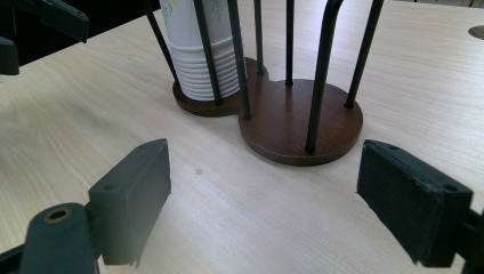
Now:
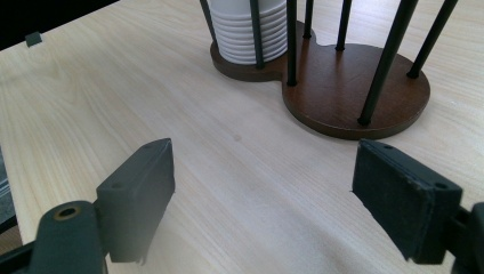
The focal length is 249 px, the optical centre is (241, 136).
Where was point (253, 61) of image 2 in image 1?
[212, 97]
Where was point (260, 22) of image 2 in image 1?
[215, 63]
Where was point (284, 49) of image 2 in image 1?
[238, 85]
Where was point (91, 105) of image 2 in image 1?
[53, 147]
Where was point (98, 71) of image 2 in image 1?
[61, 112]
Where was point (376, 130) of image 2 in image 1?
[320, 156]
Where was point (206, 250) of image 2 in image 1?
out of view
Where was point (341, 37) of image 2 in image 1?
[289, 72]
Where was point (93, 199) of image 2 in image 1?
hidden
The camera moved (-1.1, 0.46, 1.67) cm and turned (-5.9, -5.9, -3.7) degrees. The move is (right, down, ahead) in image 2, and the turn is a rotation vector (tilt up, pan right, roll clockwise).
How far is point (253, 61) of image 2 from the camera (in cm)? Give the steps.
In image 1: (212, 97)
Lens distortion: small
Without the rotation = (212, 97) rotated by (5.9, 5.9, 3.7) degrees = (241, 70)
Disparity in x = 241 - 253 = -12 px
Pixels from centre = 241 - 241 = 0 px
Depth = (focal length * move right - pixels from centre * move ahead) / disparity = (249 * (-1.1) - 0 * 1.67) / (-12) = (-273.9 - 0) / (-12) = -273.9 / (-12) = 22.8 cm
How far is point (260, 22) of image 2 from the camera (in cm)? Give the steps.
In image 1: (215, 63)
Lens distortion: small
Without the rotation = (215, 63) rotated by (5.9, 5.9, 3.7) degrees = (246, 34)
Disparity in x = 246 - 260 = -14 px
Pixels from centre = 246 - 241 = 5 px
Depth = (focal length * move right - pixels from centre * move ahead) / disparity = (249 * (-1.1) - 5 * 1.67) / (-14) = (-273.9 - 8.35) / (-14) = -282.25 / (-14) = 20.2 cm
